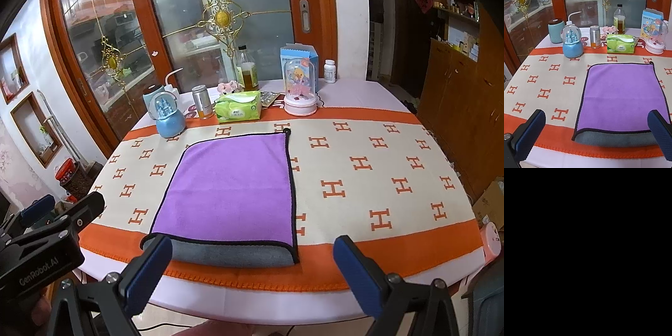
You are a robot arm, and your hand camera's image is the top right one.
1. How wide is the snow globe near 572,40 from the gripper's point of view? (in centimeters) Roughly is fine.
Best guess: 8 centimeters.
